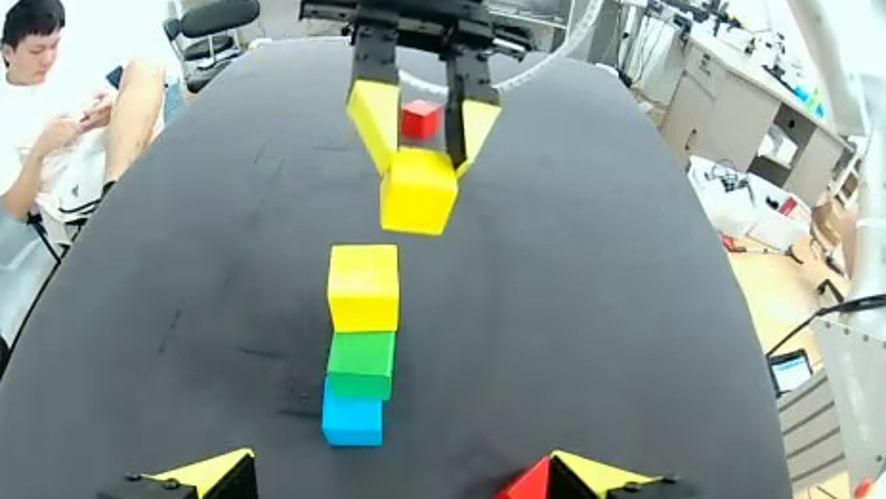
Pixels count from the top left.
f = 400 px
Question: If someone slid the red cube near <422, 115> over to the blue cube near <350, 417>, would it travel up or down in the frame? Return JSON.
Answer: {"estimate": "down"}

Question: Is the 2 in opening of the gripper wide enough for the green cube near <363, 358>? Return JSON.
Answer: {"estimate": true}

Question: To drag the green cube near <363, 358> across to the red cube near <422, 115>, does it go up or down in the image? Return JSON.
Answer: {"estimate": "up"}

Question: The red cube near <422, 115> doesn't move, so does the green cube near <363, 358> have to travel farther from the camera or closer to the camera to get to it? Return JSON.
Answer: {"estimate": "farther"}

